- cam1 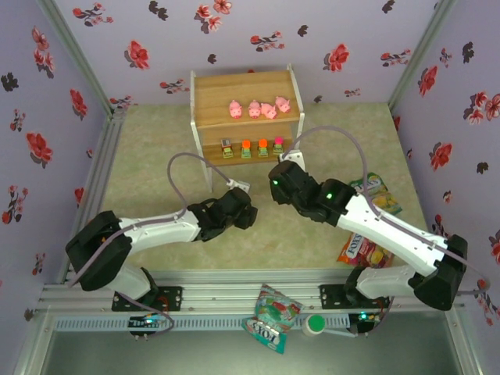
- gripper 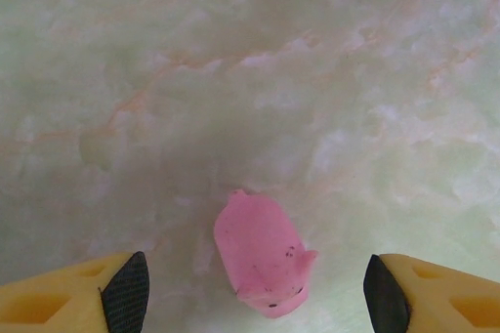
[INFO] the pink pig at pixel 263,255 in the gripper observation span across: 3.0 centimetres.
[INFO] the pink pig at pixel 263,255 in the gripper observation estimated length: 4.5 centimetres.
